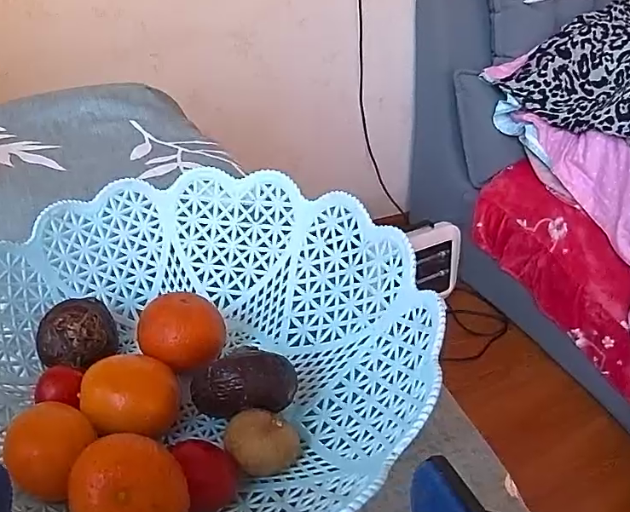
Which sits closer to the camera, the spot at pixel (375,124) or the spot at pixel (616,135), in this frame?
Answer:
It's the spot at pixel (616,135).
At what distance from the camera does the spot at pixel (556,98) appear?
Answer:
The spot at pixel (556,98) sits about 1.23 metres away.
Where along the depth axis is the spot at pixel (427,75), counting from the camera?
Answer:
I'd say 1.49 metres.
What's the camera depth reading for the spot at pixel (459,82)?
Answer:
1.37 metres or so.
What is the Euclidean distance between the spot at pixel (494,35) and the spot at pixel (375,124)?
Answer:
roughly 0.47 metres
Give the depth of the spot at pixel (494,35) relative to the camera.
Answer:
Its depth is about 1.39 metres.
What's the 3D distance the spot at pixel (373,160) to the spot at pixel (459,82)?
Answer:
Somewhere around 0.36 metres.
